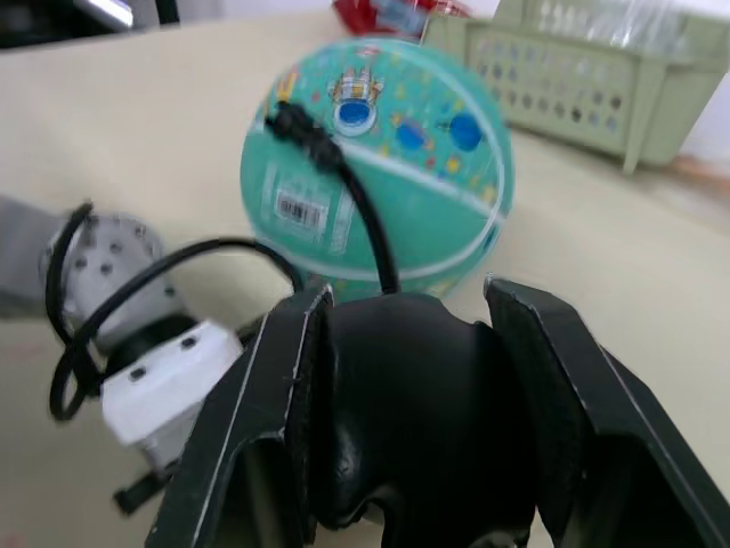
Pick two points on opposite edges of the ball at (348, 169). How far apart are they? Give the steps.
Actual size ≈ 15.6 cm
Edges: (240, 174), (513, 162)
Apparent size = √((513 - 240)² + (174 - 162)²) = 273 px
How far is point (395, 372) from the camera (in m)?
0.07
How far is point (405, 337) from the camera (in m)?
0.08
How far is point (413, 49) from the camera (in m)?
0.24
